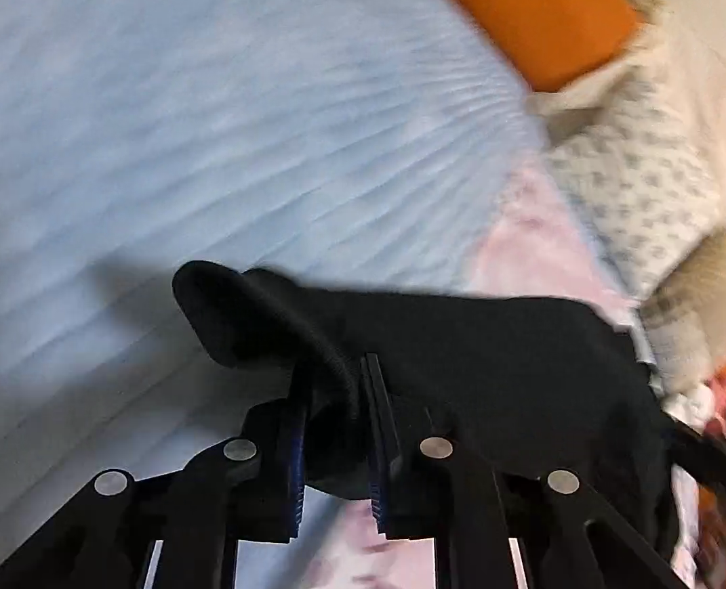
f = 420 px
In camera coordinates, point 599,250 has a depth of 75.2 cm.
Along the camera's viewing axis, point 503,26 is 78.8 cm out.
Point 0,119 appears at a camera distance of 10.7 cm.
